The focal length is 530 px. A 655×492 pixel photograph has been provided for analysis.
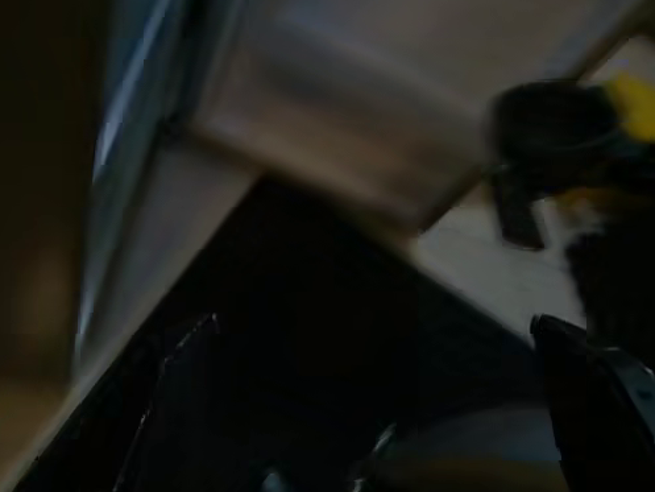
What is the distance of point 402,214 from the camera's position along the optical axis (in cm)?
106.5

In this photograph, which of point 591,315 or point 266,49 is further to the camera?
point 591,315

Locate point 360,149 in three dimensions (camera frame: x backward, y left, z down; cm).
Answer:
(-92.2, -5.9, -16.9)

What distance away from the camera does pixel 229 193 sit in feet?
3.125

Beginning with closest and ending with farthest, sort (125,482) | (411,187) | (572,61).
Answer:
1. (125,482)
2. (572,61)
3. (411,187)

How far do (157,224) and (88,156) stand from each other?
557mm

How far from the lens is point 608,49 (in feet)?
2.339

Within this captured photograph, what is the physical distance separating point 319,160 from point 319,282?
0.724ft

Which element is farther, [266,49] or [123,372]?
[266,49]

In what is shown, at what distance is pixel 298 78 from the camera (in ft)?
2.718

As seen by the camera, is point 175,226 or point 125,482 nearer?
point 125,482

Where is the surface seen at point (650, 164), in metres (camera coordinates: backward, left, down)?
(-0.350, -0.219, -0.056)

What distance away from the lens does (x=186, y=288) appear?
86.0 centimetres

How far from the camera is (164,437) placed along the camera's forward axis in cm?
7.8

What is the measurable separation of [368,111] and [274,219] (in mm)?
266

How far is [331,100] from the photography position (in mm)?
848

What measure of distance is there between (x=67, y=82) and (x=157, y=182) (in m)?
0.634

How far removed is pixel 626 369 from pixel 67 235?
38.5 cm

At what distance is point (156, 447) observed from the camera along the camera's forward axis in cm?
7.5

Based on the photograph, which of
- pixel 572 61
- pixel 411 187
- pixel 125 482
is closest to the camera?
pixel 125 482

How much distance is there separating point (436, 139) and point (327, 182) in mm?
229

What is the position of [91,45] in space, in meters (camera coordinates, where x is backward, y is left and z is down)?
(-0.256, 0.114, -0.097)

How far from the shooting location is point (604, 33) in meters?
0.702
